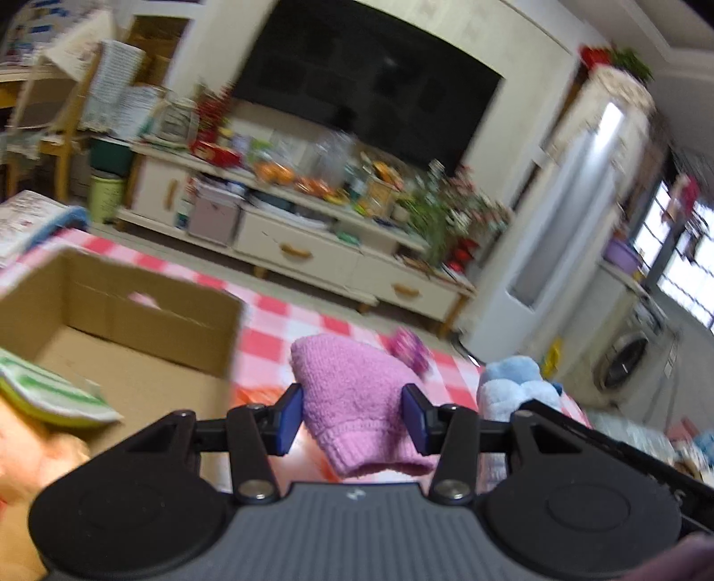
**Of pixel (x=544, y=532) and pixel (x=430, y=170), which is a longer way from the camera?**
pixel (x=430, y=170)

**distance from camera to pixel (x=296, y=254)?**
4.2ft

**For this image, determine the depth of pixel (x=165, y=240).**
4.1ft

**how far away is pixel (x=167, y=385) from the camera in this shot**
0.9ft

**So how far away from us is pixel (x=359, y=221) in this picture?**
4.2ft

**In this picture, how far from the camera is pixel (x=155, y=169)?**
3.5ft

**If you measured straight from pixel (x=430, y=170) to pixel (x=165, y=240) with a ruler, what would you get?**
4.0ft

